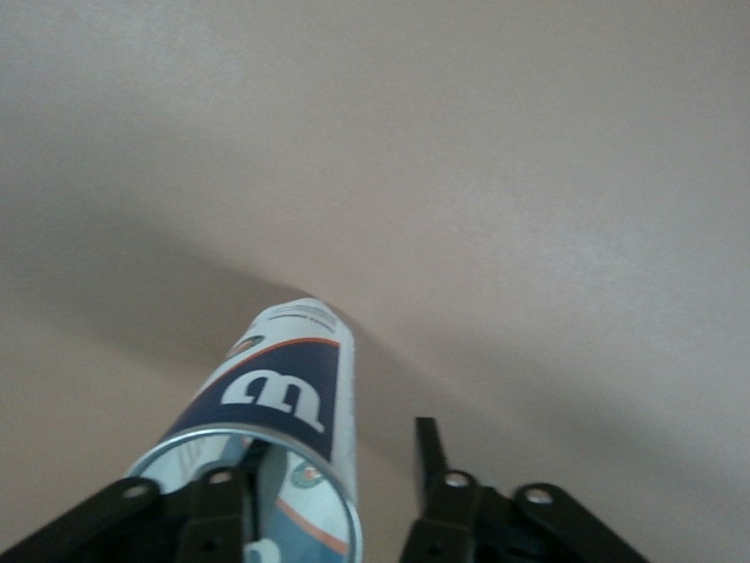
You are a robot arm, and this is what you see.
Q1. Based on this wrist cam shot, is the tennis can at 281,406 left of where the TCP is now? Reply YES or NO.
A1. YES

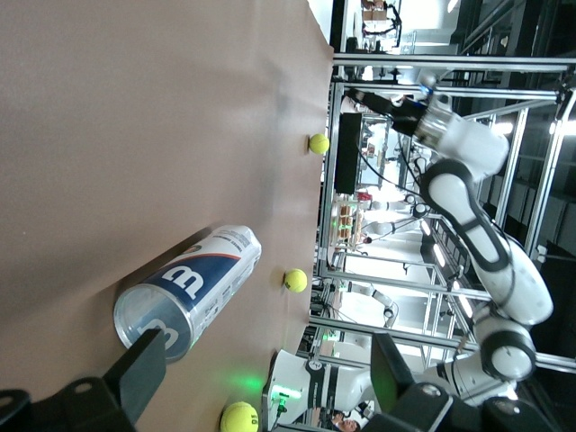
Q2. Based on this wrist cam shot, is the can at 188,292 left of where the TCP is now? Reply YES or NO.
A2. YES

